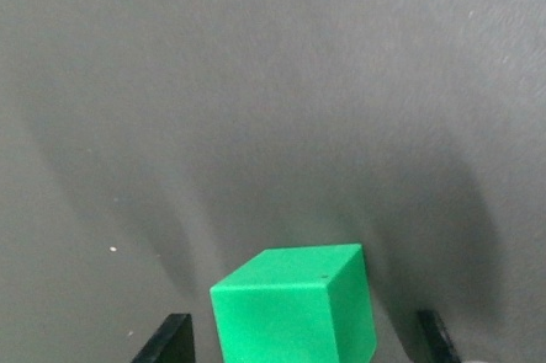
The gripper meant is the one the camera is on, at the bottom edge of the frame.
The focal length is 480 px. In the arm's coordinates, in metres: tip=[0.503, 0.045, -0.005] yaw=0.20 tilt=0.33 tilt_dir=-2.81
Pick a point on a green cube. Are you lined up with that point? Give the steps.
Green cube: at (293, 310)
Spot straight below the gripper: (304, 351)
Offset right in the image ≈ 0.013 m, after correcting for the viewing angle (in raw pixels, the point is left of the landing spot)
Offset up in the image ≈ 0.032 m
Image right, in the arm's axes = (cos(yaw), sin(yaw)) = (cos(0.20), sin(0.20)) = (0.980, 0.199)
Image up, in the arm's axes = (-sin(yaw), cos(yaw)) = (-0.199, 0.980)
Move = offset right · image right + offset up · image up = 0.013 · (0.980, 0.199) + 0.032 · (-0.199, 0.980) = (0.006, 0.034) m
Target = tip + move = (0.503, 0.045) + (0.006, 0.034) = (0.509, 0.079) m
Length of the move = √(0.006² + 0.034²) = 0.035 m
Lined up (within 0.02 m)? 0.035 ≥ 0.02, so no
